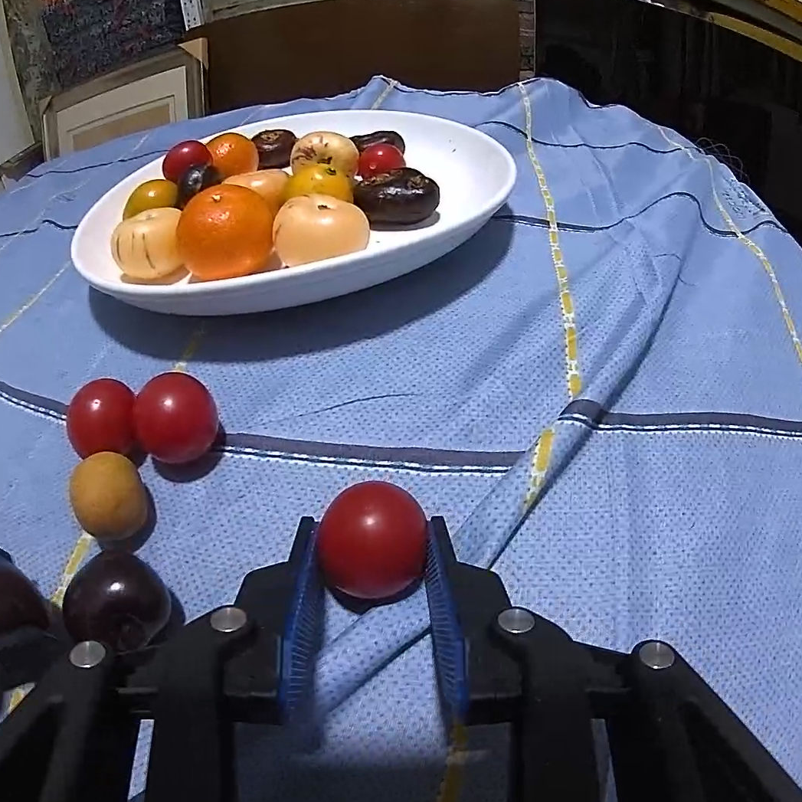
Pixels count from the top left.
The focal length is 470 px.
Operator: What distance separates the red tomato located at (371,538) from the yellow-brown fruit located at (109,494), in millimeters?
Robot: Around 81 mm.
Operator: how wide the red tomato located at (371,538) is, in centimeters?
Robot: Around 2.6 cm.
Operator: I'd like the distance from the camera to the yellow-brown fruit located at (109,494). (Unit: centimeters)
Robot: Around 12.4 cm.
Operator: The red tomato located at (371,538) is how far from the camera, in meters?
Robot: Around 0.106 m.
